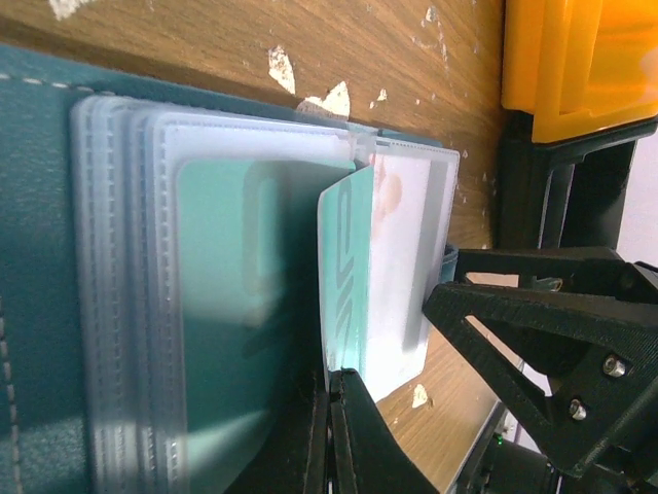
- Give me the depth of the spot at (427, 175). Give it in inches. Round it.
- 6 in or so.
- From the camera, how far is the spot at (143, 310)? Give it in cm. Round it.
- The camera is 6 cm from the spot at (143, 310).
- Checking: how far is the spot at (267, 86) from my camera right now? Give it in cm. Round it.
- Estimated at 8 cm.
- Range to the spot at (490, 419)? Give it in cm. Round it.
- Its depth is about 49 cm.
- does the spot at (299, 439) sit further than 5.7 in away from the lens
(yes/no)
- No.
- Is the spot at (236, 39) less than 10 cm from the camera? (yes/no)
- Yes.
